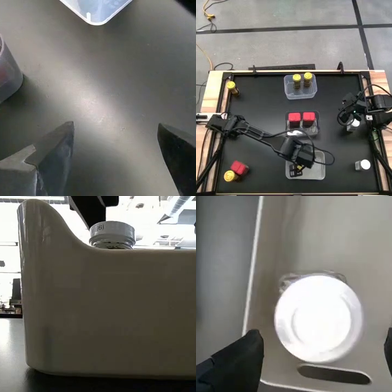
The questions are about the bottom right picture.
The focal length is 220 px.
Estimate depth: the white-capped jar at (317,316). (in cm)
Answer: About 10.6 cm.
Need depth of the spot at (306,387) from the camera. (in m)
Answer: About 0.140 m.
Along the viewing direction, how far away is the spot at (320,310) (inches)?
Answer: About 4.2 in.
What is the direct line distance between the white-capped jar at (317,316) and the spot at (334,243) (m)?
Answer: About 0.117 m.
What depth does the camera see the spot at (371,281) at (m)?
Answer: About 0.210 m.
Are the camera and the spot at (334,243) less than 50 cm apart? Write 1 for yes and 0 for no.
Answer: 1
